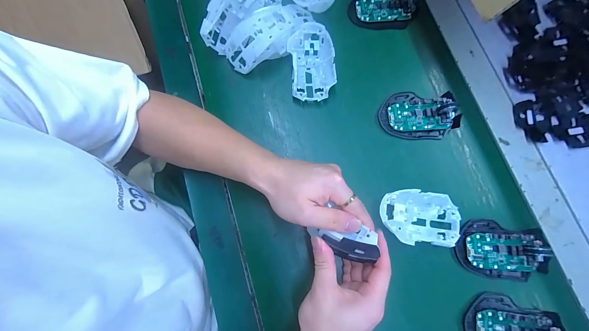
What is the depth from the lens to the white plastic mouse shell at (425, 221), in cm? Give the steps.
Edge pixels: (380, 218), (461, 218)
Physical size parallel to the image plane ≈ 10.7 cm
Size in the image = 461 − 380 = 81 px
Focal length ≈ 260 px
Depth = focal length × physical size / size in the image = 260 × 10.7 / 81 = 34.3 cm
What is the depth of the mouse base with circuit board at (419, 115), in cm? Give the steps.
Edge pixels: (377, 116), (461, 115)
Physical size parallel to the image plane ≈ 12.8 cm
Size in the image = √((461 − 377)² + (116 − 115)²) = 84 px
Depth = focal length × physical size / size in the image = 260 × 12.8 / 84 = 39.6 cm
